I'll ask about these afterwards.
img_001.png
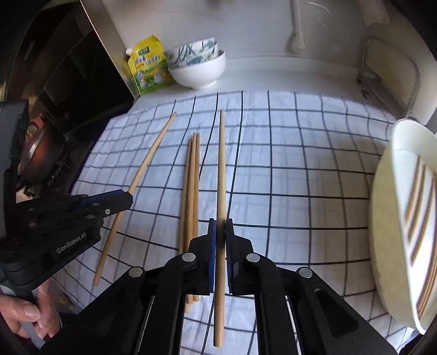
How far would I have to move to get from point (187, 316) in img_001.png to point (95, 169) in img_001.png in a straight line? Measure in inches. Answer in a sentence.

A straight line from point (187, 316) in img_001.png to point (95, 169) in img_001.png would be 13.4 in long.

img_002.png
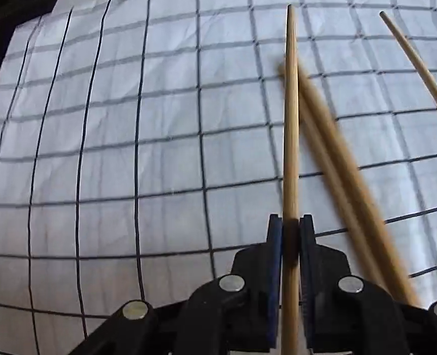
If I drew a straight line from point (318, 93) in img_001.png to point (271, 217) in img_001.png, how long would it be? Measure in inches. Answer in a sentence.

Going straight from point (318, 93) in img_001.png to point (271, 217) in img_001.png covers 11.8 in.

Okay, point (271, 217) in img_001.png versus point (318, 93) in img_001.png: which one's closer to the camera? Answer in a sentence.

In the comparison between point (271, 217) in img_001.png and point (318, 93) in img_001.png, the closer to the camera is point (271, 217) in img_001.png.

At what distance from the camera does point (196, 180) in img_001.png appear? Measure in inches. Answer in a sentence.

The camera is separated from point (196, 180) in img_001.png by 8.6 in.

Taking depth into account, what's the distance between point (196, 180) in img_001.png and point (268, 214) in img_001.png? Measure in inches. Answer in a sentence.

A string stretched from point (196, 180) in img_001.png to point (268, 214) in img_001.png would measure 3.9 in.

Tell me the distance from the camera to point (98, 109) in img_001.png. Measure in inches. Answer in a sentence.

Point (98, 109) in img_001.png lies at roughly 17.8 in from the camera.

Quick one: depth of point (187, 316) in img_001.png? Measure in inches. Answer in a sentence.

The estimated depth of point (187, 316) in img_001.png from the camera is 5.5 in.

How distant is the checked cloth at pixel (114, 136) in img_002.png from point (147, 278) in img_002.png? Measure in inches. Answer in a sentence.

In the real scene, point (147, 278) in img_002.png and the checked cloth at pixel (114, 136) in img_002.png are separated by 4.1 in, point to point.

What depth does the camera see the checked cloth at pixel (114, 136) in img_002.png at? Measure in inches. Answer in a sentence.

The distance from the camera to the checked cloth at pixel (114, 136) in img_002.png is 8.8 in.

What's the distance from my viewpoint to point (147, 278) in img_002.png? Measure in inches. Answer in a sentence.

Judging by eye, point (147, 278) in img_002.png is 7.3 in from the camera.

